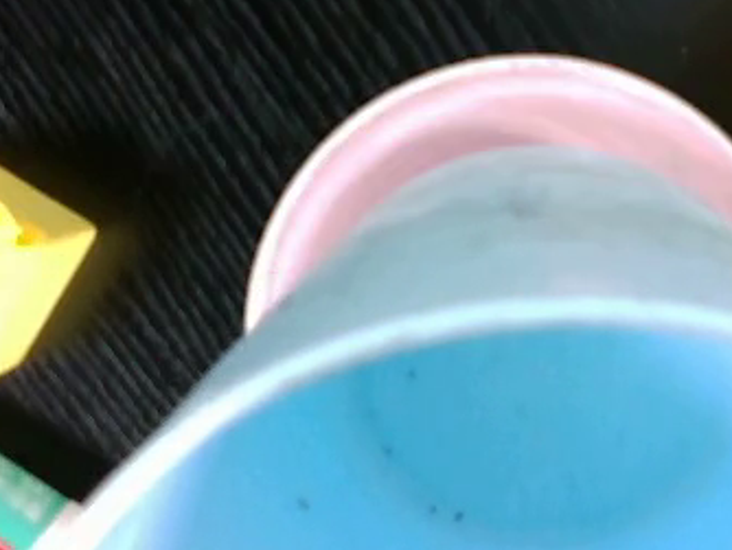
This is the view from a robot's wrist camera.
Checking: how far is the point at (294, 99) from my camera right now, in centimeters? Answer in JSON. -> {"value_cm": 27.8}
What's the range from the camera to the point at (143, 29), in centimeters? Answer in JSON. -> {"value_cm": 27.8}
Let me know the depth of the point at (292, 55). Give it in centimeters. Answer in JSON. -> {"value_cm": 27.7}
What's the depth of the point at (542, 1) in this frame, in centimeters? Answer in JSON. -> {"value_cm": 27.2}
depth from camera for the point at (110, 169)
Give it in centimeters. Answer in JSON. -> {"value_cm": 28.2}
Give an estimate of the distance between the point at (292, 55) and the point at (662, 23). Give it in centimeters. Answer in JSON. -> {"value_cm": 7.8}
